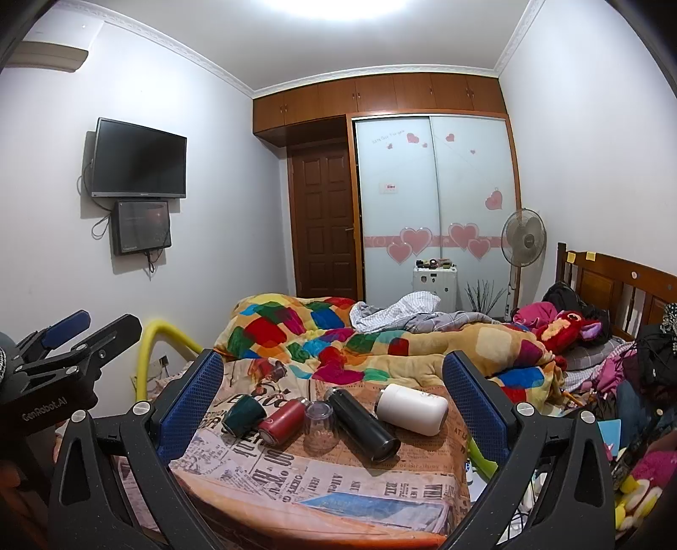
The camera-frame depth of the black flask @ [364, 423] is 43.3 cm.
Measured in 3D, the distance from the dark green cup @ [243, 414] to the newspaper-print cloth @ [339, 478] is 24.0 cm.
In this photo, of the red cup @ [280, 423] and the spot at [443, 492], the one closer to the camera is the spot at [443, 492].
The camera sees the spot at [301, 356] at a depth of 101.5 cm.
